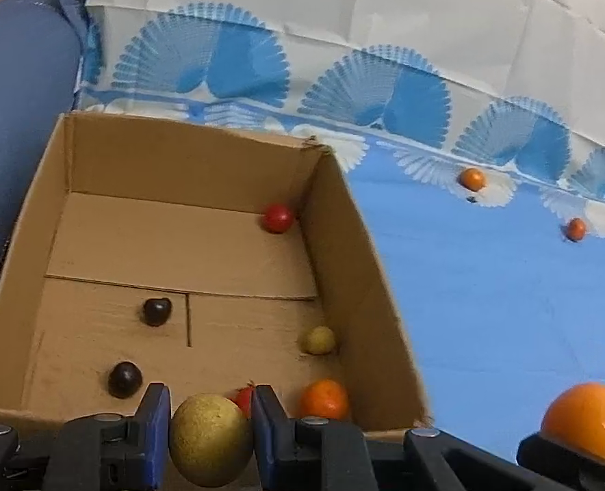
**Question:** Distance between the small orange seen at column 323, row 399 and the patterned cloth seen at column 364, row 21 please
A. 35.8 centimetres
B. 60.8 centimetres
**Answer:** B

**Question:** Distance between the small yellow fruit seen at column 317, row 340 and the open cardboard box seen at column 357, row 254 please
A. 12.4 centimetres
B. 8.5 centimetres
**Answer:** B

**Question:** Distance between the red fruit seen at column 278, row 217 and the blue sheet seen at column 535, row 308 please
A. 56.3 centimetres
B. 38.2 centimetres
**Answer:** B

